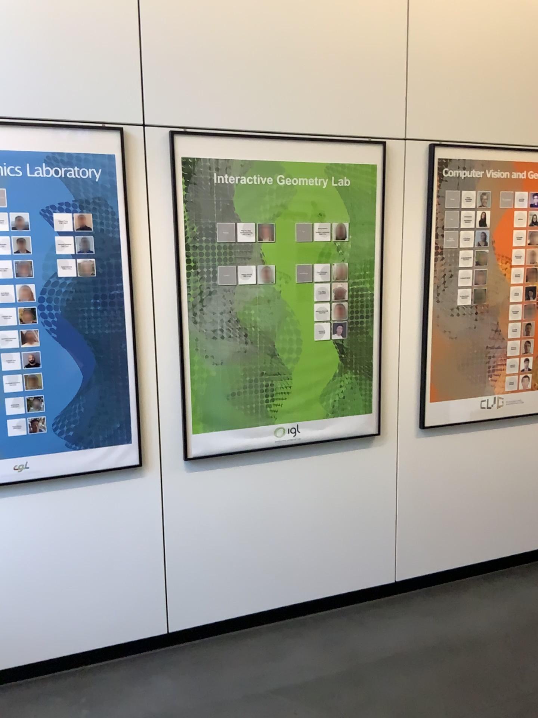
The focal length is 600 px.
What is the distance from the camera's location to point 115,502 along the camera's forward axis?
2.41 m

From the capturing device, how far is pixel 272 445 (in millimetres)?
2590

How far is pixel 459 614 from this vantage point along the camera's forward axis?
2.79 metres

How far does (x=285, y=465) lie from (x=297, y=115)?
1479 millimetres

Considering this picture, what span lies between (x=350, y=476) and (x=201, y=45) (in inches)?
75.5

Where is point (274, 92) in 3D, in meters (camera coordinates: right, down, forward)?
(0.03, -1.03, 2.37)

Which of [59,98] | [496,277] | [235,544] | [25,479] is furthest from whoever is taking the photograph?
[496,277]

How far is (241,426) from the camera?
2.53 metres

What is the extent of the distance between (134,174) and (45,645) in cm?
189

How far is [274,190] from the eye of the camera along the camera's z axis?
2414 mm

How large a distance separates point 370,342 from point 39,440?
4.69 feet

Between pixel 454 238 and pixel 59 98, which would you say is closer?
pixel 59 98

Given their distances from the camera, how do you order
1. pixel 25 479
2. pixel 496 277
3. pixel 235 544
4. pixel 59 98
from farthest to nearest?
pixel 496 277 > pixel 235 544 > pixel 25 479 > pixel 59 98

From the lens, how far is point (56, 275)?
2.17 meters

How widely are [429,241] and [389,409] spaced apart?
0.79 metres

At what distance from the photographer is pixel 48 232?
7.01 ft

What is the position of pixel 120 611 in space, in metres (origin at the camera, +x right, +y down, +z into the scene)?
(-0.61, 1.08, 2.49)

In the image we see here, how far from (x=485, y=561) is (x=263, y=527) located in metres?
1.30

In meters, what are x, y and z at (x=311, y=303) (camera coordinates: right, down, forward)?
(0.18, -0.20, 2.54)

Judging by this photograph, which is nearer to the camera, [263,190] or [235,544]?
[263,190]

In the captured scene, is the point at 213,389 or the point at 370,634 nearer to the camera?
the point at 213,389

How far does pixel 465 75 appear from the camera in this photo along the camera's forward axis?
2.66 meters

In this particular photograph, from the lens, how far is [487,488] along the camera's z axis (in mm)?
3061
